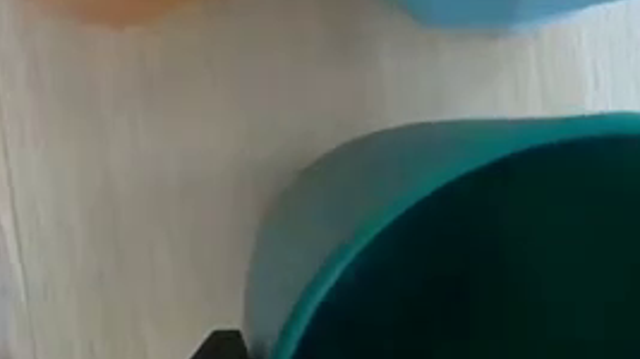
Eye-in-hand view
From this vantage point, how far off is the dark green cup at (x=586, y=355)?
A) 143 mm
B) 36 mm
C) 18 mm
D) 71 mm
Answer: A) 143 mm
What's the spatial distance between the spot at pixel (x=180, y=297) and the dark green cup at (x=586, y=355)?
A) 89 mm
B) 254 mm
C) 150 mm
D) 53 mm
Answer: A) 89 mm
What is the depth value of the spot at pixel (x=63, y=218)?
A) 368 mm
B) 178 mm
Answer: B) 178 mm
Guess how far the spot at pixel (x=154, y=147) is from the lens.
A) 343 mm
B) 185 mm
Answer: B) 185 mm
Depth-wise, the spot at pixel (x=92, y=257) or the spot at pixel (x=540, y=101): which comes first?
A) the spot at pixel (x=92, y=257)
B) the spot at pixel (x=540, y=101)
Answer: A) the spot at pixel (x=92, y=257)
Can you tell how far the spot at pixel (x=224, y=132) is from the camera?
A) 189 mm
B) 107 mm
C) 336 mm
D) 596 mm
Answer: A) 189 mm
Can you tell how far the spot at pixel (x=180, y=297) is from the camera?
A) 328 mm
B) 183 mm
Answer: B) 183 mm
